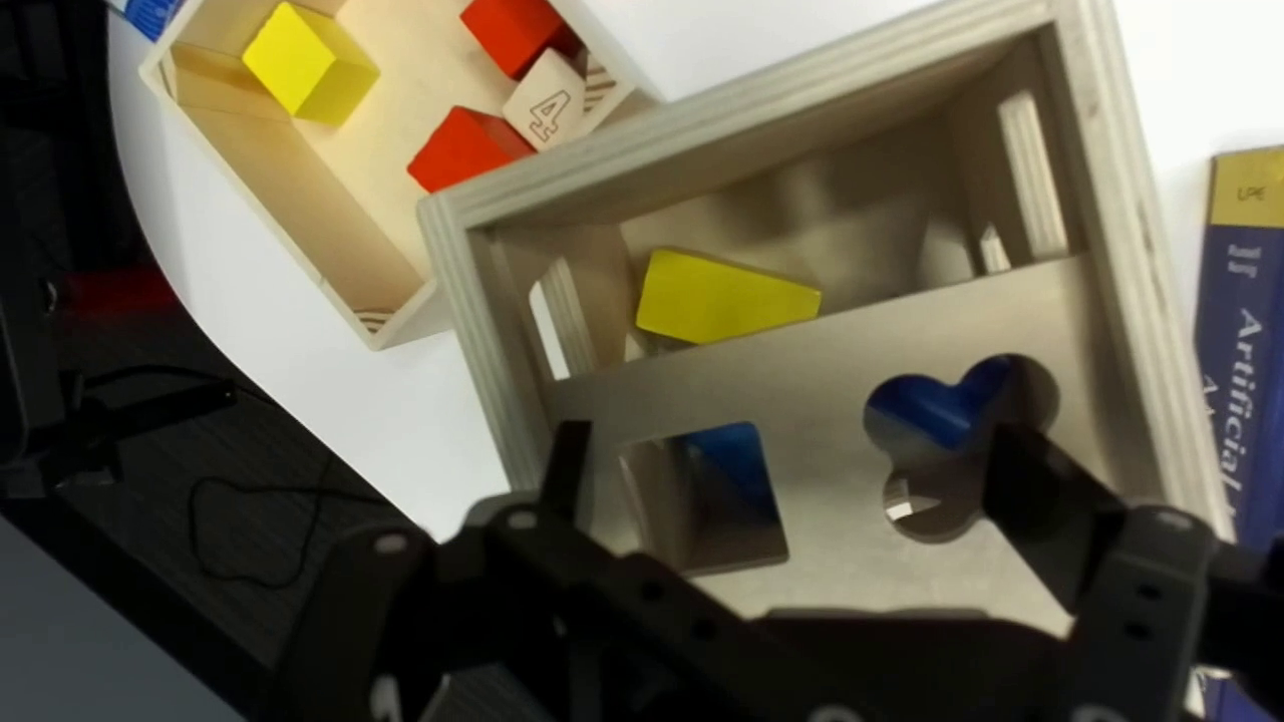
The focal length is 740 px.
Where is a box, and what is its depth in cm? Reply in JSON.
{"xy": [831, 173], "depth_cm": 26.6}
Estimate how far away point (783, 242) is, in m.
0.275
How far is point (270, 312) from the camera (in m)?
0.343
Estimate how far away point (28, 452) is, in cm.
27.3
